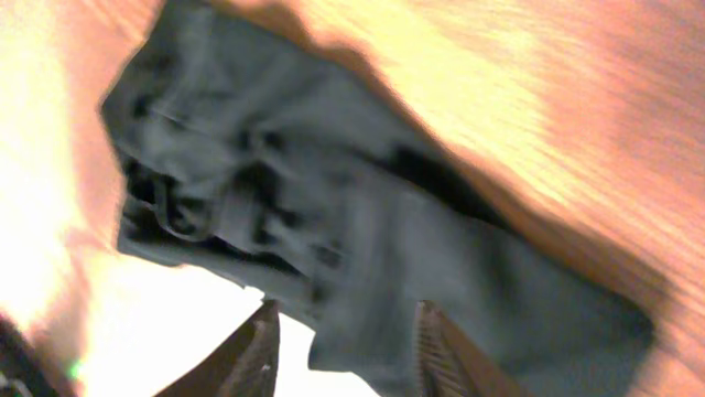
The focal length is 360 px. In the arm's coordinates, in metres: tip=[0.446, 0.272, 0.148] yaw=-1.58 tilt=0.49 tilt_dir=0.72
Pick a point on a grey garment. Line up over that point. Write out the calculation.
Grey garment: pixel (294, 193)
Going straight down, the gripper lands at: (419, 242)
Error right in the image ≈ -0.085 m
Error up in the image ≈ 0.026 m
Image right, in the arm's axes = (cos(yaw), sin(yaw)) = (cos(-1.58), sin(-1.58)) = (-0.009, -1.000)
Image up, in the arm's axes = (-sin(yaw), cos(yaw)) = (1.000, -0.009)
Move = error right × image right + error up × image up = -0.085 × (-0.009, -1.000) + 0.026 × (1.000, -0.009) = (0.027, 0.085) m
Target = tip + move = (0.446, 0.272) + (0.027, 0.085) = (0.473, 0.357) m
Length of the move = √(0.027² + 0.085²) = 0.089 m
Lined up before moving (within 0.02 m)? 0.089 ≥ 0.02, so no
